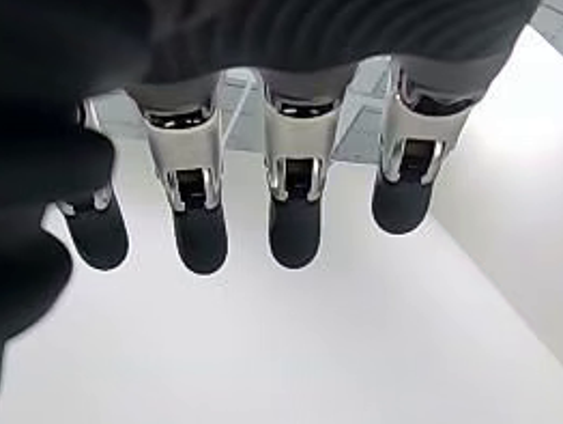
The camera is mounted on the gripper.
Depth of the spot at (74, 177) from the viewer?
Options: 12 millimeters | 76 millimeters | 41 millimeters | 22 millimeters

76 millimeters

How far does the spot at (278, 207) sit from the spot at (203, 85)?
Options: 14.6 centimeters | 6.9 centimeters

6.9 centimeters

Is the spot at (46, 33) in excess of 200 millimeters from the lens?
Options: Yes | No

No

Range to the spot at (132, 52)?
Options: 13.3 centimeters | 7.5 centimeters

7.5 centimeters

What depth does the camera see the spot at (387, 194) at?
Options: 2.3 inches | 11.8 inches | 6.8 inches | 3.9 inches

6.8 inches

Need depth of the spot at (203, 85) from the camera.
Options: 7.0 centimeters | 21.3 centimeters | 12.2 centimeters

12.2 centimeters

